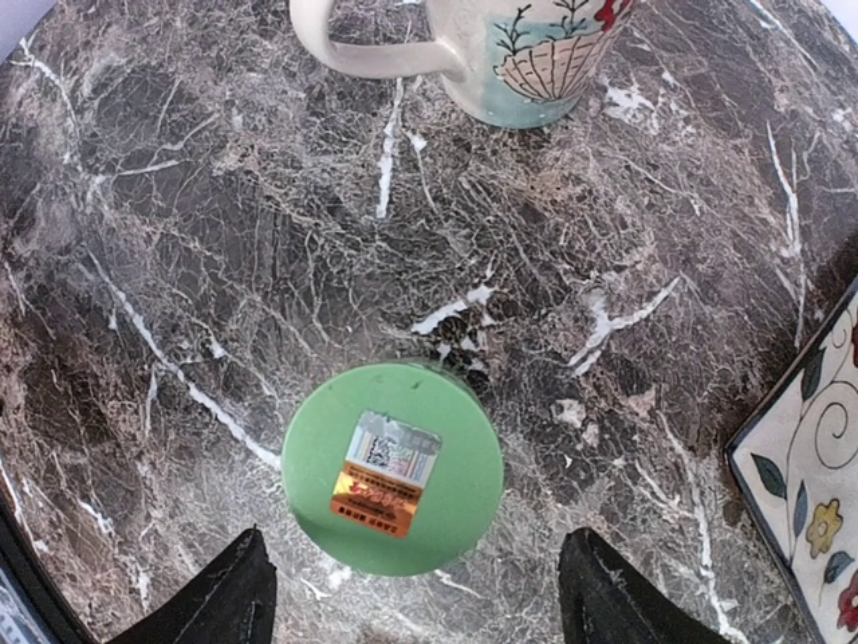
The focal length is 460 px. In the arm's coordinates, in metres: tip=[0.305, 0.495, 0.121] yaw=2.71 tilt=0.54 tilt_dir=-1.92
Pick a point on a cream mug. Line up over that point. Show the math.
Cream mug: at (516, 61)
Where the gripper would land: (417, 555)
Error right in the image ≈ 0.035 m
Error up in the image ≈ 0.149 m
Image right, in the arm's axes = (cos(yaw), sin(yaw)) = (cos(2.71), sin(2.71)) = (-0.908, 0.418)
Image up, in the arm's axes = (-sin(yaw), cos(yaw)) = (-0.418, -0.908)
Move = error right × image right + error up × image up = 0.035 × (-0.908, 0.418) + 0.149 × (-0.418, -0.908) = (-0.094, -0.121) m
Goal = tip + move = (0.305, 0.495) + (-0.094, -0.121) = (0.211, 0.374) m
Length of the move = √((-0.094)² + (-0.121)²) = 0.153 m
Lined up before moving (within 0.02 m)? 0.153 ≥ 0.02, so no
